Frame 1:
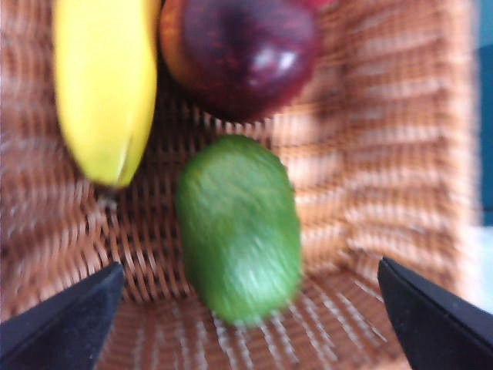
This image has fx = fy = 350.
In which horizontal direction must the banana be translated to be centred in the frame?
Right.
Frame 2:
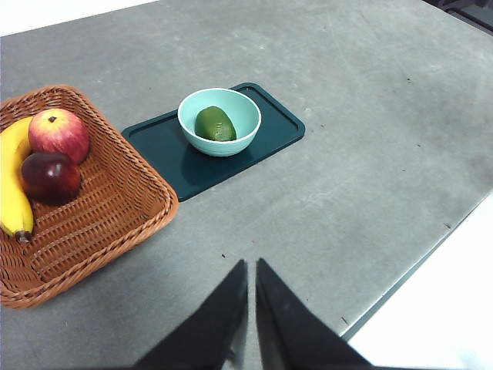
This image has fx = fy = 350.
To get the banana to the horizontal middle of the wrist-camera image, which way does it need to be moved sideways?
Right.
